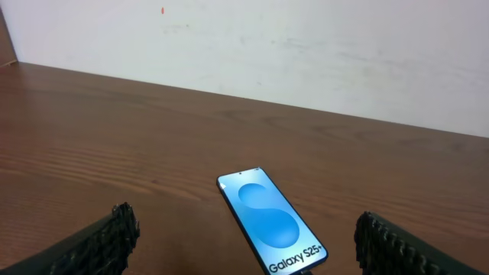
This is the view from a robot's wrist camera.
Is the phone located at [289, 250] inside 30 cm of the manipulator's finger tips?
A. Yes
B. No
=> A
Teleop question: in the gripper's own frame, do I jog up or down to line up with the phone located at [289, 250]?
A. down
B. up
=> A
